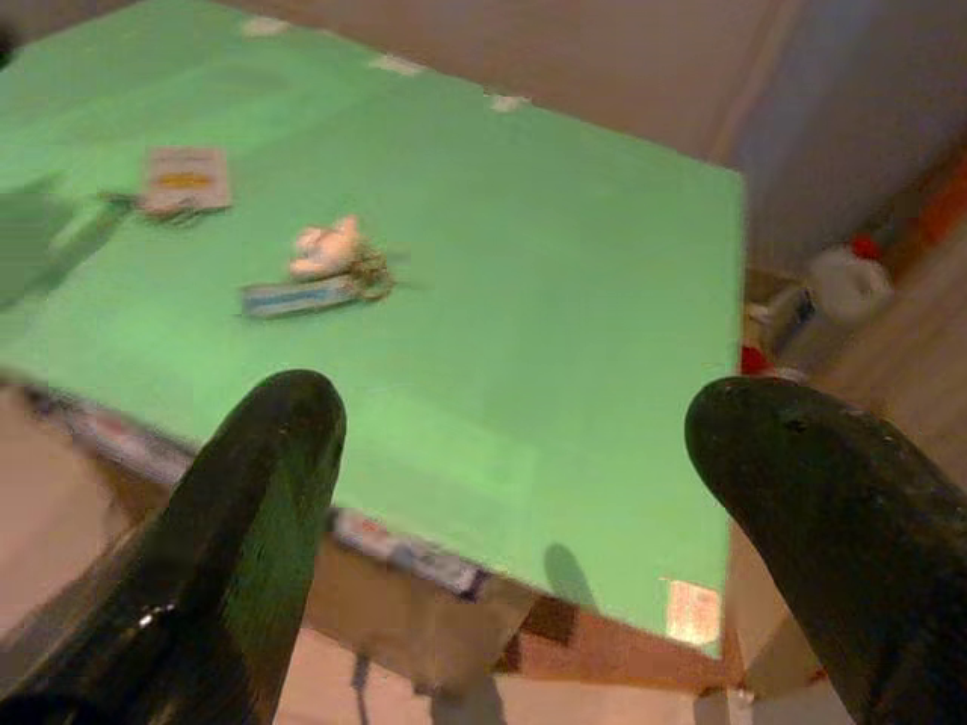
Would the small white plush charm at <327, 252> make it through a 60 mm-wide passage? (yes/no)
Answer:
yes
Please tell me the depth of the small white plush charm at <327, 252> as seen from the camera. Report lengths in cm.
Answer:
~36.9 cm
